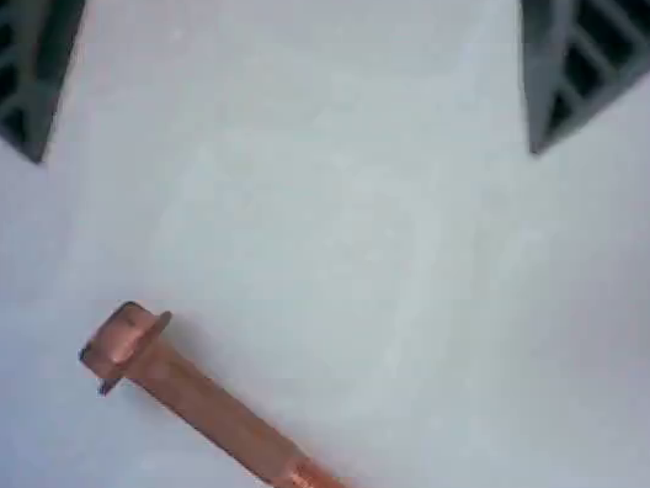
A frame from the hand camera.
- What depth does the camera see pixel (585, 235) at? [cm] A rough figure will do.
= 25
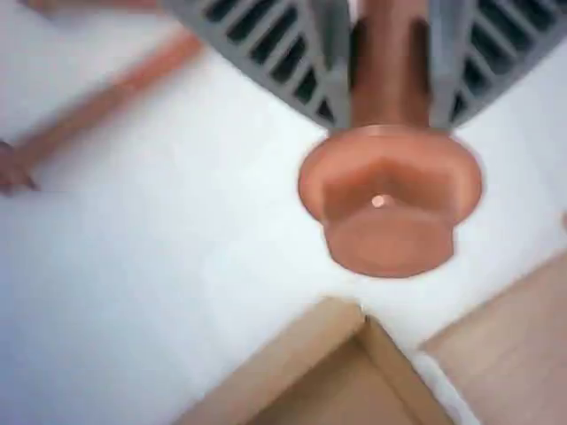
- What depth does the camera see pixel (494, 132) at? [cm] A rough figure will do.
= 25
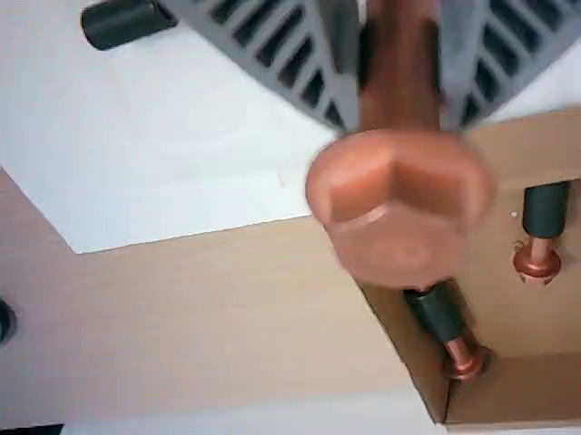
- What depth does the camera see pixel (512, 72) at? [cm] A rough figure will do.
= 8
